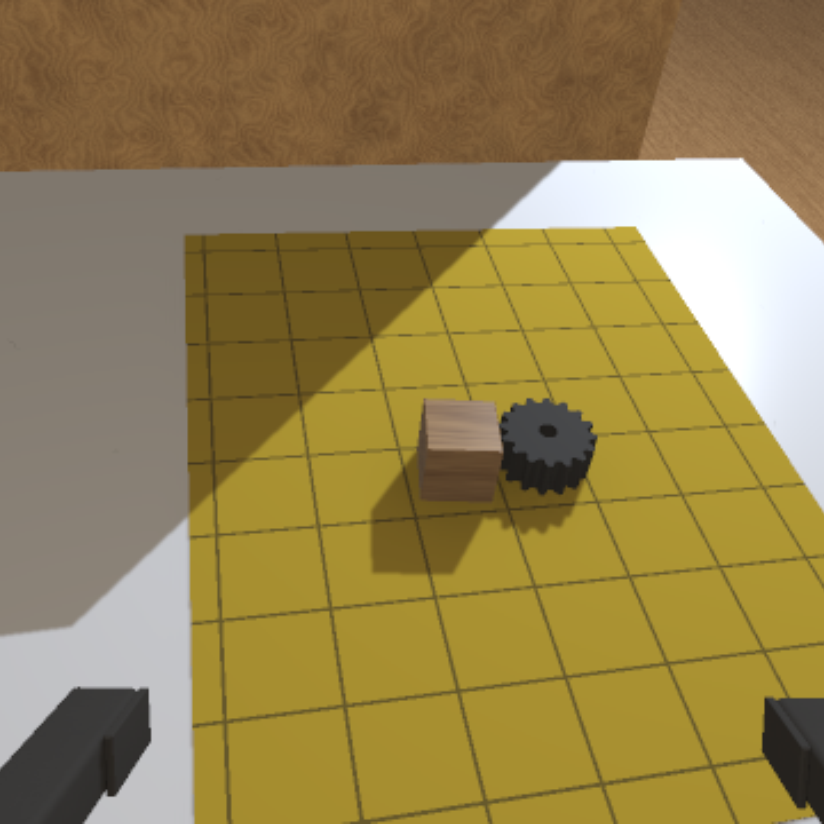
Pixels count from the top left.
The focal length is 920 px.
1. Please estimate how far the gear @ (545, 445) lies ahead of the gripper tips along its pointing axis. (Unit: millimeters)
302 mm
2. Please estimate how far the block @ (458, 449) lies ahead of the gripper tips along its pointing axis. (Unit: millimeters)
271 mm
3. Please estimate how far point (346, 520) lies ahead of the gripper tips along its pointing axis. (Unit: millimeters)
272 mm
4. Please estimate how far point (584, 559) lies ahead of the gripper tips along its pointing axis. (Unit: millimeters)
270 mm
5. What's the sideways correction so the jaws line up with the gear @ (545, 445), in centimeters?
4 cm to the right
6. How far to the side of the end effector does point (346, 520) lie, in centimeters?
5 cm to the left
